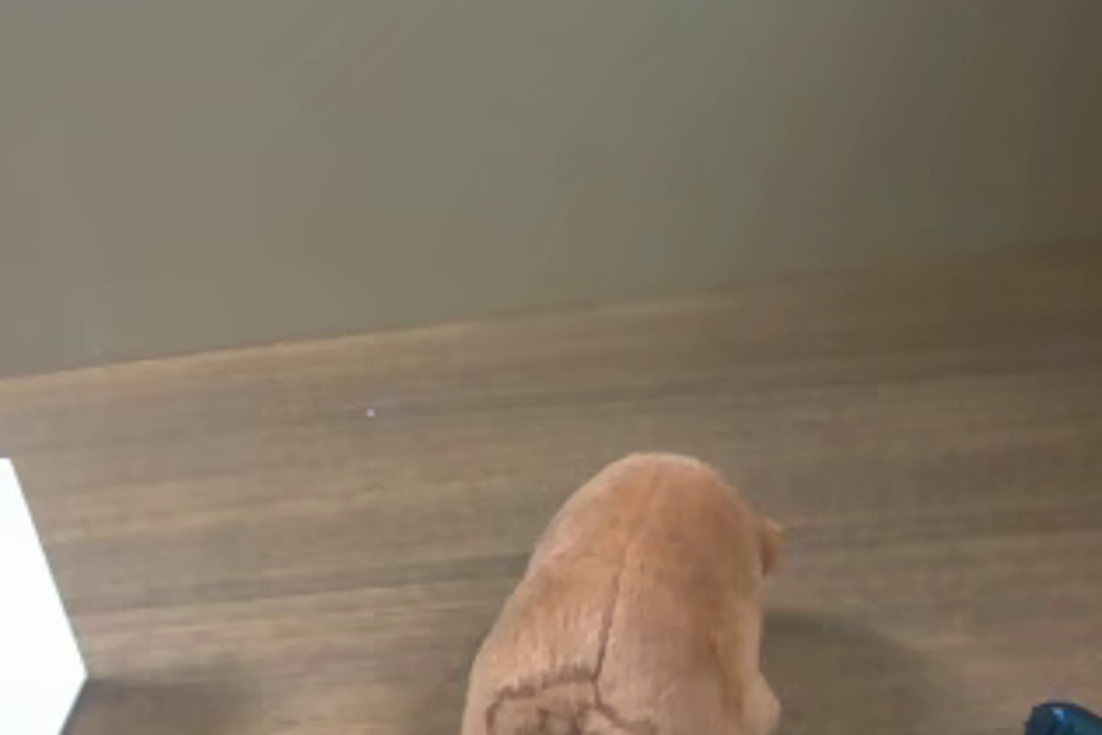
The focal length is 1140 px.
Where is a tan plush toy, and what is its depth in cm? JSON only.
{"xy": [620, 712], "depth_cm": 27.4}
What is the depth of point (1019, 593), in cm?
38.0
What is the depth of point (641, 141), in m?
0.593
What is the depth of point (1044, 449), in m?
0.455
